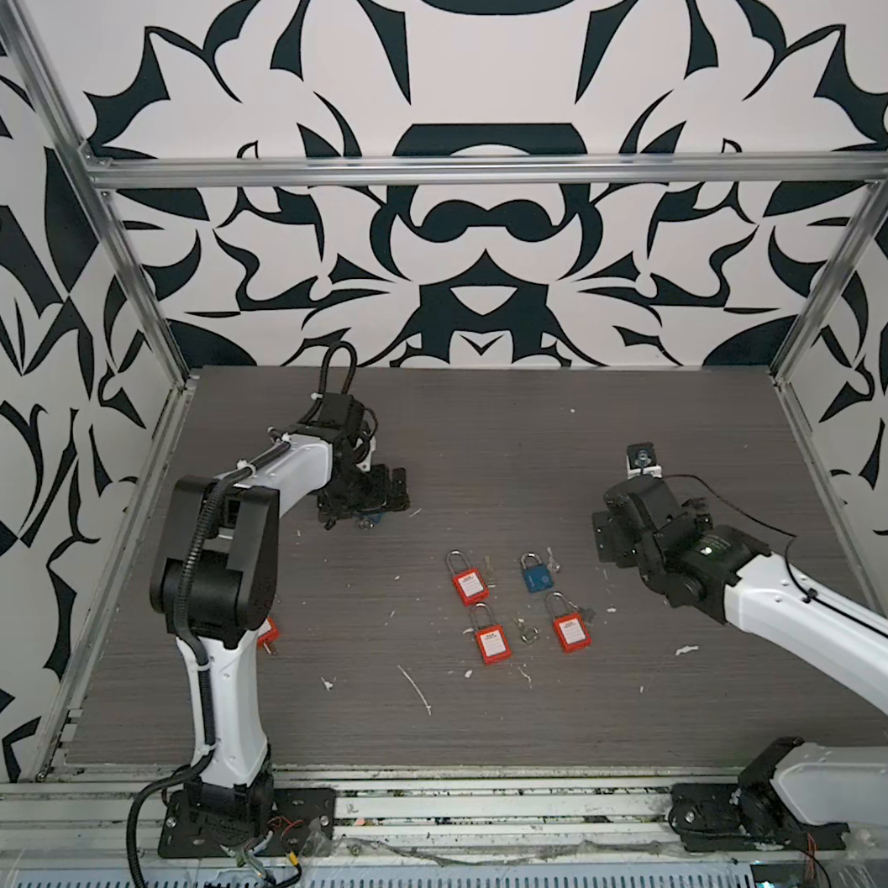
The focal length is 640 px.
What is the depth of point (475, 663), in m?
0.882
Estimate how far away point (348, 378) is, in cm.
95.3
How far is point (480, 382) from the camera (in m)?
1.279
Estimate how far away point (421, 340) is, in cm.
123.8
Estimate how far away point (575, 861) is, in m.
0.730
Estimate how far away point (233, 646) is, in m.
0.554
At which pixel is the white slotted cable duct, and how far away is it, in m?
(638, 882), 0.718 m
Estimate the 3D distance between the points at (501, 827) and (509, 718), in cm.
12.4
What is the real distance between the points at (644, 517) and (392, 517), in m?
0.488
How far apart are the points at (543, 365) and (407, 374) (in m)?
0.275
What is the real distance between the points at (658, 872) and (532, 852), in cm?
14.2
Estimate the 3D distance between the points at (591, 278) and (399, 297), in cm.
34.6
